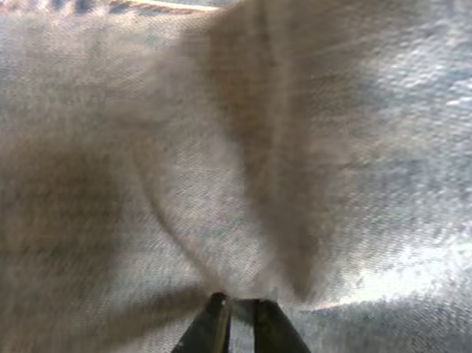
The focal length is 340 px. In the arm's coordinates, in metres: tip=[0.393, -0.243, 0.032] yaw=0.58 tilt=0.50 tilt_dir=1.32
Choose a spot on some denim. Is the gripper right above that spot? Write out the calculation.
Denim: pixel (301, 152)
Where the gripper would land: (228, 295)
Error right in the picture ≈ 0.025 m
Error up in the picture ≈ 0.044 m
Picture right, in the arm's axes = (cos(yaw), sin(yaw)) = (cos(0.58), sin(0.58)) = (0.836, 0.548)
Picture up, in the arm's axes = (-sin(yaw), cos(yaw)) = (-0.548, 0.836)
Move = error right · picture right + error up · picture up = 0.025 · (0.836, 0.548) + 0.044 · (-0.548, 0.836) = (-0.003, 0.050) m
Target = tip + move = (0.393, -0.243) + (-0.003, 0.050) = (0.390, -0.193) m
Length of the move = √((-0.003)² + 0.050²) = 0.050 m
Lined up (within 0.02 m)? 0.050 ≥ 0.02, so no
